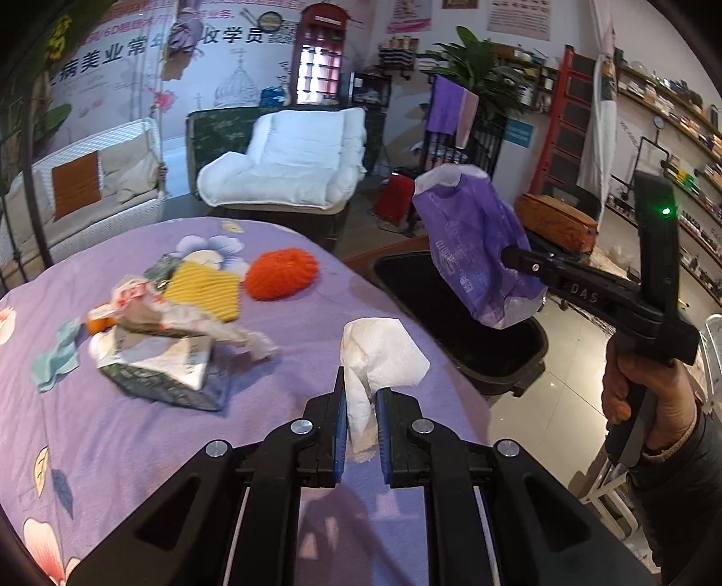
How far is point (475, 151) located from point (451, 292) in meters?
2.006

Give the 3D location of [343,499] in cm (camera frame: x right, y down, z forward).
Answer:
(-1.2, 11.9, 13.8)

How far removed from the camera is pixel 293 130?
1.566 meters

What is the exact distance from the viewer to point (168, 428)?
0.157 metres

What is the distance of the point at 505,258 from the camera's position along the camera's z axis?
0.209 m

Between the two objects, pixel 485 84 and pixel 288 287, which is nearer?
pixel 288 287

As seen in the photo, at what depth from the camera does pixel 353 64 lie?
2180mm

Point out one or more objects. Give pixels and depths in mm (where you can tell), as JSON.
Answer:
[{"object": "bedsheet", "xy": [136, 428]}, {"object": "bin", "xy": [451, 324], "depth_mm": 545}]

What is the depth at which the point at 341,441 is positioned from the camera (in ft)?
0.255

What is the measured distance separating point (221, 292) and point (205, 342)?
0.118 meters

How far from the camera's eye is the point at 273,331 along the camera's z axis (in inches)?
10.02

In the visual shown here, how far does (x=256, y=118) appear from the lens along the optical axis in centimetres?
170.5

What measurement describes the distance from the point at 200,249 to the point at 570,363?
161.2cm

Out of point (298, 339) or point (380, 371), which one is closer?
point (380, 371)

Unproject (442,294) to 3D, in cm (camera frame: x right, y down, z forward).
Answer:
(16.1, -1.8, 54.2)

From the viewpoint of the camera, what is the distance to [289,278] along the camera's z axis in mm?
278

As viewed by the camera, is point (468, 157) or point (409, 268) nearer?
point (409, 268)

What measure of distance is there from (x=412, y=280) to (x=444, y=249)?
0.954ft
